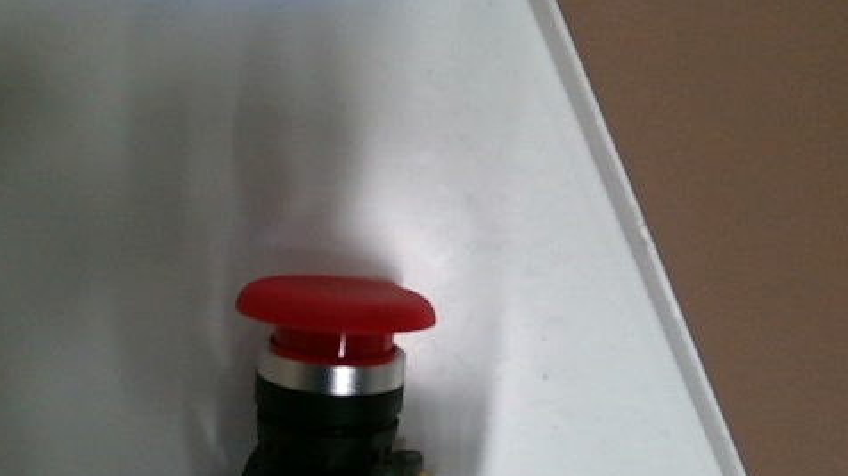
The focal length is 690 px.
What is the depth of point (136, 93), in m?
0.150
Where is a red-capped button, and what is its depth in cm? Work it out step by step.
Location: (334, 320)
Edges: (247, 316), (432, 323)
Span in pixels = √((432 - 247)² + (323 - 316)²) = 185 px
Real span ≈ 3.8 cm
Distance from the camera = focal length · real span / span in pixels = 690 · 3.8 / 185 = 14.2 cm
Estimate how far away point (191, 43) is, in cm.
15.0
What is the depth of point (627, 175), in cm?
16.7
